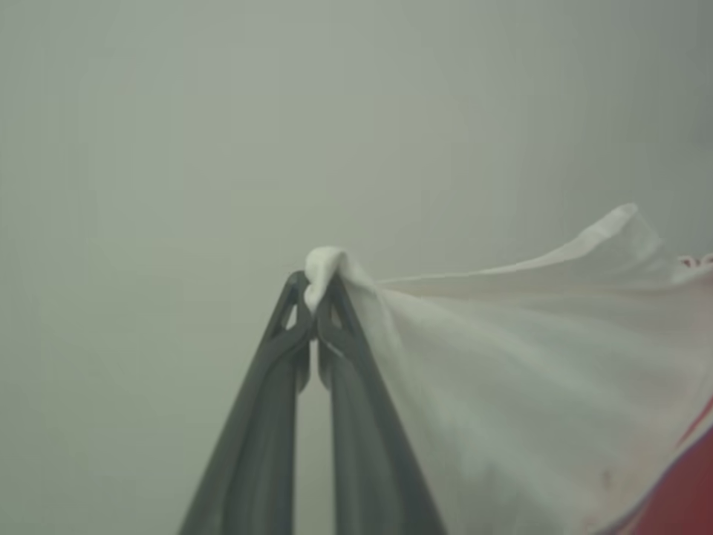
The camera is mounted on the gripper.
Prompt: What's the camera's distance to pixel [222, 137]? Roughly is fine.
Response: 42 centimetres

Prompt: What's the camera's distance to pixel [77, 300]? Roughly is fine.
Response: 39 centimetres

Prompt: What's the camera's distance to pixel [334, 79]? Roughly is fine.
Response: 45 centimetres

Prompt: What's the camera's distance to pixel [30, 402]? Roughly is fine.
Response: 38 centimetres

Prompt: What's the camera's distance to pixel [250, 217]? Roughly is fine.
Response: 44 centimetres

